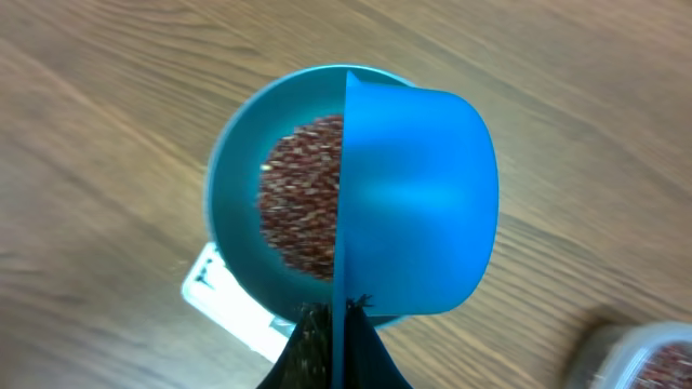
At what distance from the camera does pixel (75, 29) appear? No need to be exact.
34 cm from the camera.
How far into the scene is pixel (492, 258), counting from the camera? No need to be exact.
Roughly 31 cm from the viewpoint.
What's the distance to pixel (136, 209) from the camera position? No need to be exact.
32 cm from the camera.
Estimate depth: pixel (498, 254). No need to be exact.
Its depth is about 31 cm.
